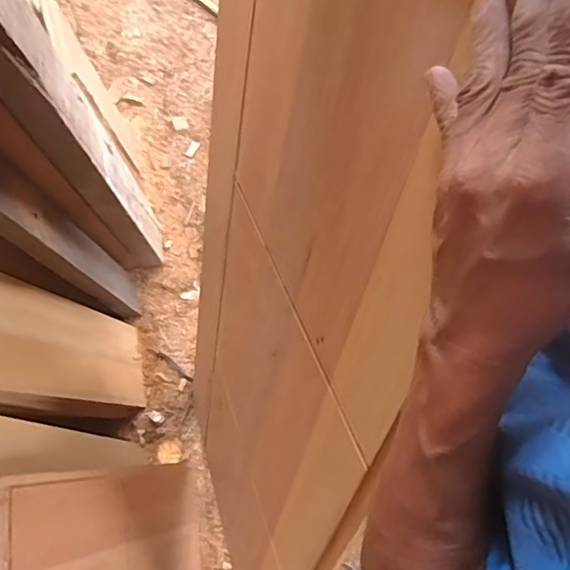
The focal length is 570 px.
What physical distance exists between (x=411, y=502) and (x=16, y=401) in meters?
0.761

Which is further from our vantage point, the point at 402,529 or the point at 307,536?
the point at 307,536

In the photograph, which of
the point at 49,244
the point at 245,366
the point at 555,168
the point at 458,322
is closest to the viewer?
the point at 555,168

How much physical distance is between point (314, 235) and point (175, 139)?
42.40 inches

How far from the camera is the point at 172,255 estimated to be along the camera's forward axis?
140.0 cm

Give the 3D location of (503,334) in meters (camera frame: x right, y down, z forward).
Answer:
(0.099, 0.023, 0.272)

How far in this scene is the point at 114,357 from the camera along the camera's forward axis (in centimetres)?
119.7

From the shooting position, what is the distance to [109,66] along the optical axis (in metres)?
1.535

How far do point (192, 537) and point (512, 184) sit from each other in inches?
44.29

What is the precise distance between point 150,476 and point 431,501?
2.871ft

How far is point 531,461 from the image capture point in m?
0.289

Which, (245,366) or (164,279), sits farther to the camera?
(164,279)

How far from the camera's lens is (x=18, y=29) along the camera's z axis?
65.4 cm

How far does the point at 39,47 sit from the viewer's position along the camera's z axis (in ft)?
2.349

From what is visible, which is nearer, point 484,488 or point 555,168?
point 555,168

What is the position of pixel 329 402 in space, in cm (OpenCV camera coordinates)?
(4.1, 11.3, 54.2)

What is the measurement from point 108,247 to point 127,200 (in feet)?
0.486

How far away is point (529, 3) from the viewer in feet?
0.863

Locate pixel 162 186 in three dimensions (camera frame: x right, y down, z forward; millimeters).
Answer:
(-322, -254, 1459)

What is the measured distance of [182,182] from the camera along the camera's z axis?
1466mm

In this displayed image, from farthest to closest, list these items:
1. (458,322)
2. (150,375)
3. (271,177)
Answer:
(150,375) > (271,177) > (458,322)

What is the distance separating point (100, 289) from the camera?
1146mm

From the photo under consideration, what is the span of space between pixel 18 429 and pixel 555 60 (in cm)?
83.2
